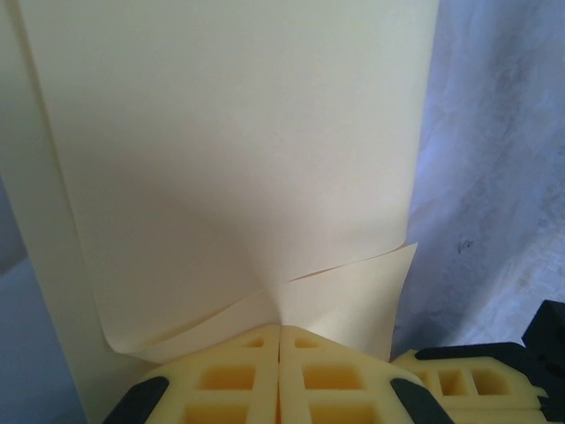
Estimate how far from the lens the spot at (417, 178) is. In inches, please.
roughly 4.4 in
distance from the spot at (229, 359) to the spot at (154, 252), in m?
roughly 0.027 m
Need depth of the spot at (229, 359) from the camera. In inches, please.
roughly 2.8 in
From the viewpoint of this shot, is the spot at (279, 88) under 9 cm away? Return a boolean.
true
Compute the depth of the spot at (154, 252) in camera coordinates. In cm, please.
roughly 6.5 cm
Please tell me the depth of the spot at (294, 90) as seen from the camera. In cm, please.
roughly 7.3 cm
